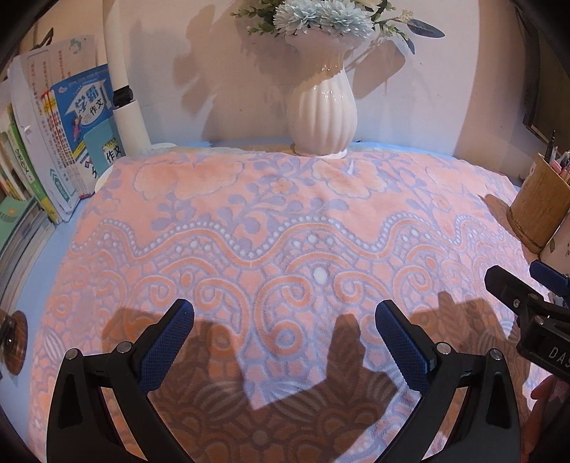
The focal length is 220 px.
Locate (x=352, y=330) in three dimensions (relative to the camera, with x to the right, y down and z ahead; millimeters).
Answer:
(43, 58, 122)

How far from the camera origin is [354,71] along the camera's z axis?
0.255 meters

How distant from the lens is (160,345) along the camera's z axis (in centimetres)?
7.1

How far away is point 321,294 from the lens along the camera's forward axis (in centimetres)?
14.1

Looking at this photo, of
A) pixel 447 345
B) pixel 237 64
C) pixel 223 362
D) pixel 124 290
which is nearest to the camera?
pixel 447 345

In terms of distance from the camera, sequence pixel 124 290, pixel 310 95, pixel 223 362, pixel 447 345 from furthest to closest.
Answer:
pixel 310 95
pixel 124 290
pixel 223 362
pixel 447 345

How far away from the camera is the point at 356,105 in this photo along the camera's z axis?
0.298 meters

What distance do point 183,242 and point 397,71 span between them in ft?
1.279

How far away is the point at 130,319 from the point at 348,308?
0.152 m

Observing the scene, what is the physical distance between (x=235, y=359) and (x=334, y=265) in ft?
0.308

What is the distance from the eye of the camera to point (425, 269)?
0.150 metres

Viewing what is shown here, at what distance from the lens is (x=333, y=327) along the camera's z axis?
0.409ft

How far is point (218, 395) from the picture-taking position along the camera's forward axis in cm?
9.5

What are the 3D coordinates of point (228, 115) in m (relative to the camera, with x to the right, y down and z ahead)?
(-0.090, -0.204, 0.318)

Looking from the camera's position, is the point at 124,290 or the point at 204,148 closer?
the point at 124,290

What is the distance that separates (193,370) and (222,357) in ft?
0.066

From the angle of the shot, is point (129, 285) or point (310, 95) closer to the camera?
point (129, 285)

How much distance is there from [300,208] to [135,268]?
0.154 metres

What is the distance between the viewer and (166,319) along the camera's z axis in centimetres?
8.3

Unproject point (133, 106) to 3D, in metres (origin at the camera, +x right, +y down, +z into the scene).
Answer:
(-0.231, -0.202, 0.234)

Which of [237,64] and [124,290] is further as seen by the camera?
[237,64]

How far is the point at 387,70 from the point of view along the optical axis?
0.798ft

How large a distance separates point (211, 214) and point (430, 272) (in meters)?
0.198
